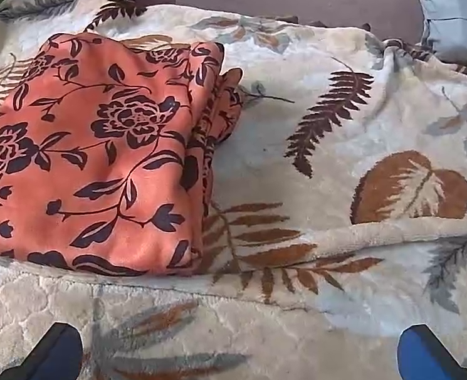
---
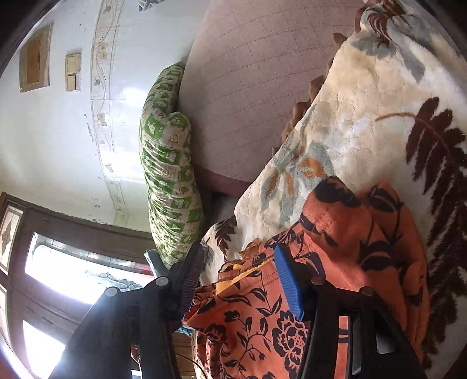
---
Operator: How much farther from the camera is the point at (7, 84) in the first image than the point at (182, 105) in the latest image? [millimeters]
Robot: 112 millimeters
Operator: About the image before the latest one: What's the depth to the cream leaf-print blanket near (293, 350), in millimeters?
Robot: 234 millimeters
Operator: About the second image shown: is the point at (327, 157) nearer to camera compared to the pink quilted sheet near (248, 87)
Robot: Yes
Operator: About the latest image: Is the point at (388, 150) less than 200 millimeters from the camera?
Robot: Yes
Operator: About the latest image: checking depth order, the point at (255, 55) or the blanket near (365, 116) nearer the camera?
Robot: The blanket near (365, 116)
